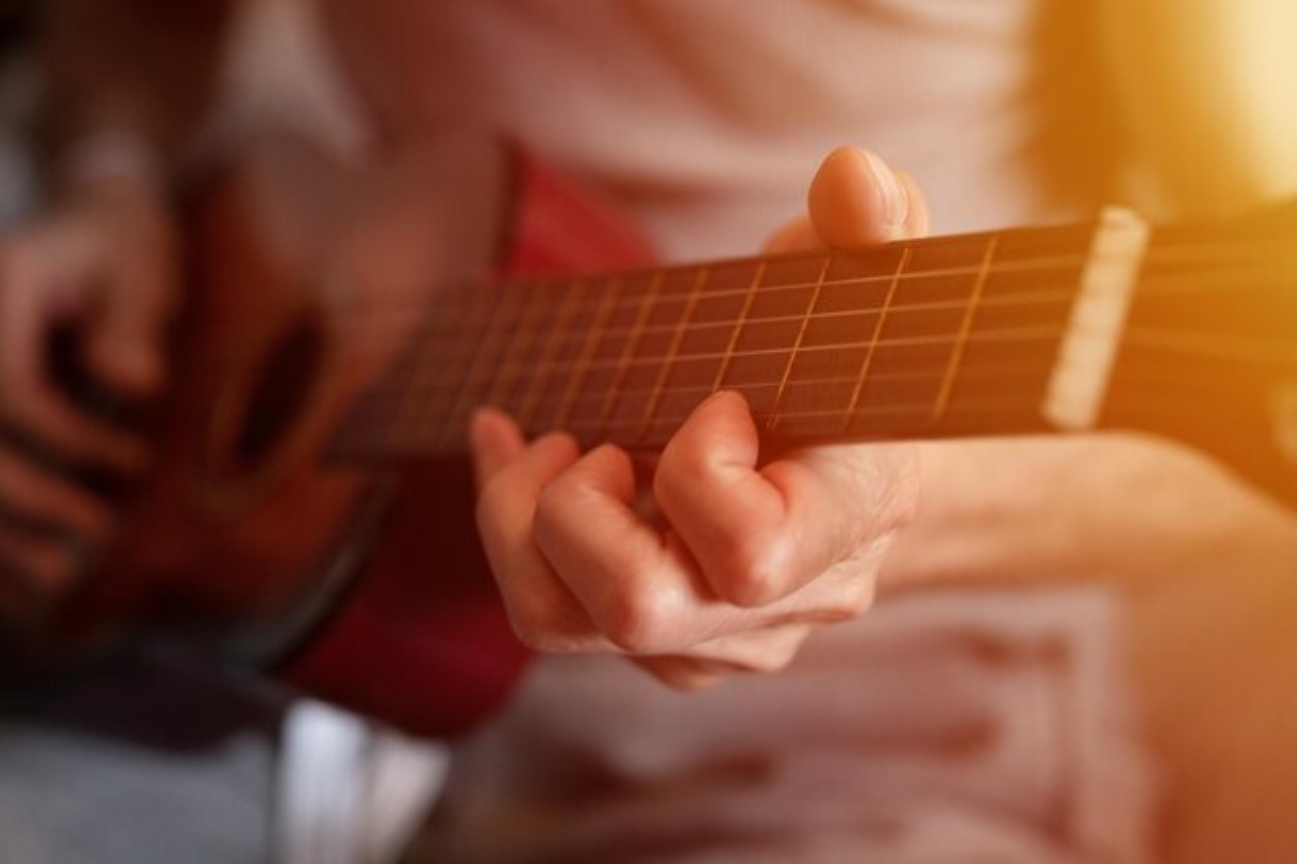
Q1. What distance is the fret wire at (x=877, y=336) from the camera at?
A1. Roughly 54 cm from the viewpoint.

Q2. How far is the fretboard from where the picture was taken?
A2. It's roughly 57 cm from the lens.

Q3. Guess how far the guitar body is from the lens.
A3. The depth is 84 cm.

Q4. Give me the direct distance from the guitar body at (x=282, y=411) to point (x=371, y=664).
A4. Roughly 14 cm.

Q5. How far away from the viewer does point (x=719, y=104) sit?
A5. Depth: 86 cm.

